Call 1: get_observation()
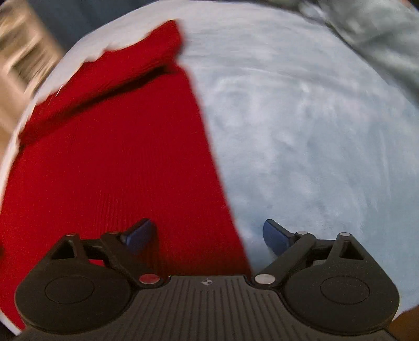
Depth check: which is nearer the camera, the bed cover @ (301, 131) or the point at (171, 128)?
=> the bed cover @ (301, 131)
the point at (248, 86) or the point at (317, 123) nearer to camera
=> the point at (317, 123)
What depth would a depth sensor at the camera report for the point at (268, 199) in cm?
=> 14.7 centimeters
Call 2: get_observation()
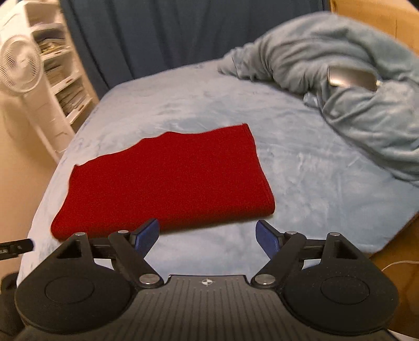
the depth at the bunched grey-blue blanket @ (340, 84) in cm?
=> 42.8 centimeters
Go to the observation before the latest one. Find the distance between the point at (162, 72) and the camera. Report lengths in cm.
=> 25.0 centimeters
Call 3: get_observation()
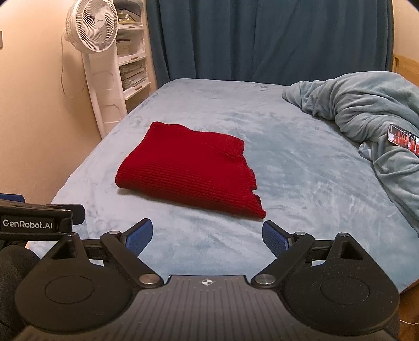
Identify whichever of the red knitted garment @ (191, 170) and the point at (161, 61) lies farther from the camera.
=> the point at (161, 61)
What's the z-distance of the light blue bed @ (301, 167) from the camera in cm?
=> 51.7 centimeters
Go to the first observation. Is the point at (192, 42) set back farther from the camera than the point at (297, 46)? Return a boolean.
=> true
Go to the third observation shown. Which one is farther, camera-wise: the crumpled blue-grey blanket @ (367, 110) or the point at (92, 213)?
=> the crumpled blue-grey blanket @ (367, 110)
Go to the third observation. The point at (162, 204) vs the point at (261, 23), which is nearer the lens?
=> the point at (162, 204)
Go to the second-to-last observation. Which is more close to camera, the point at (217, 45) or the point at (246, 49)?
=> the point at (246, 49)
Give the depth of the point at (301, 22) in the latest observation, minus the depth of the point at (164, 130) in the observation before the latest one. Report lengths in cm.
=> 32.6 centimeters
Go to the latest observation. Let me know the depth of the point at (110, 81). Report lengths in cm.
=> 100.3 centimeters
